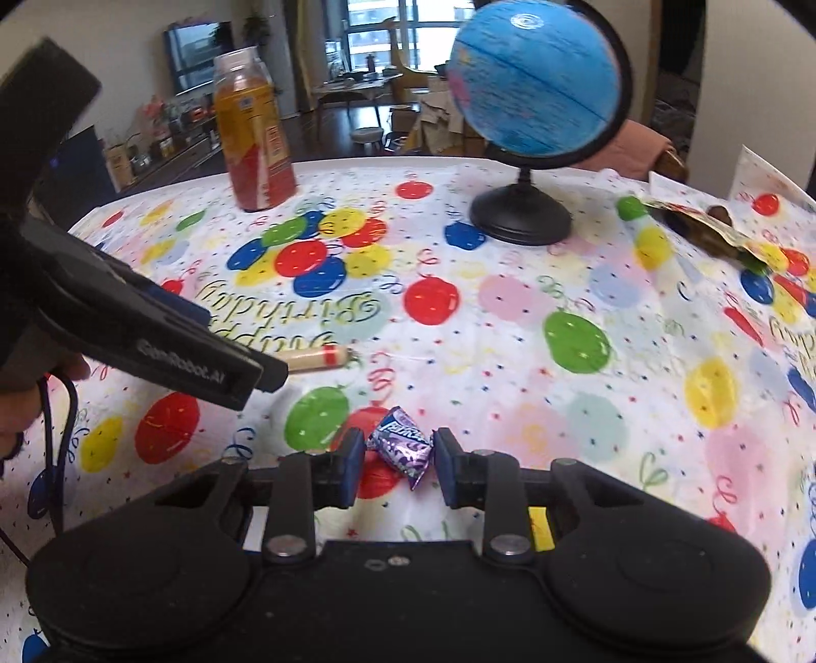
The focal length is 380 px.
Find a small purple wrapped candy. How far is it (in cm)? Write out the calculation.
Location: (401, 449)
Edge pixels: (380, 422), (427, 469)
Span in pixels = sqrt((427 - 380)**2 + (469 - 422)**2) = 66 px
Actual span ~ 2.7 cm
Depth = focal length * actual span / span in pixels = 380 * 2.7 / 66 = 15.5 cm
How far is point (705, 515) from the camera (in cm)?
13.0
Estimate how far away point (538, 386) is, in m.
0.197
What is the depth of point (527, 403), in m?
0.191
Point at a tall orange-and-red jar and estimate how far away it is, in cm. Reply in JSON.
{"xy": [258, 138], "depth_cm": 32.5}
